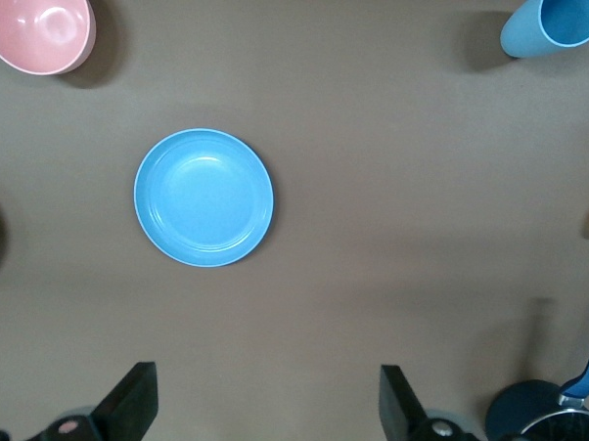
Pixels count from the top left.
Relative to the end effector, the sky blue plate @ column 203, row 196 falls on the left.
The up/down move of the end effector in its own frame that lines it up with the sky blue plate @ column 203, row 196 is 7cm up.
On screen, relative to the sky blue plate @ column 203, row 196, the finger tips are lower.
